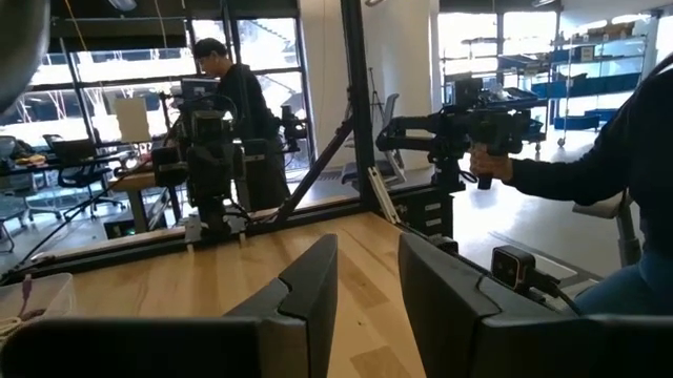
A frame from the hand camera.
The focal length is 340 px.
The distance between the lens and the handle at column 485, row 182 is 0.749 metres.
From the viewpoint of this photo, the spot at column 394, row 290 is 0.477 metres away.
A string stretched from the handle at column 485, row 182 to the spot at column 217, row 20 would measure 4.144 metres.
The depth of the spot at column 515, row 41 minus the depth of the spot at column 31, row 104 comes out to 1.146 metres.
